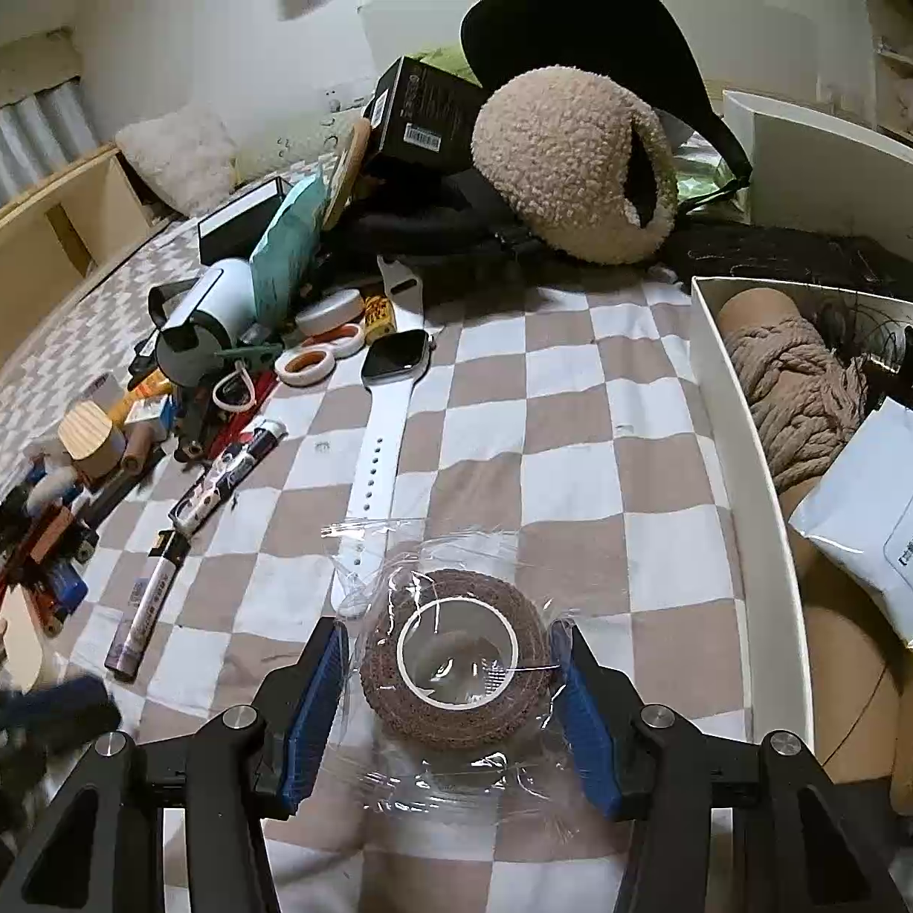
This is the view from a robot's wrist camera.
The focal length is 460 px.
If you cut the photo vertically between the fuzzy beige earmuff and the brown tape roll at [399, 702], would the brown tape roll be on the left-hand piece?
Answer:
yes
Turn the photo upside down with a half-turn. Is the fuzzy beige earmuff then to the left or right of the brown tape roll?
Answer:
left
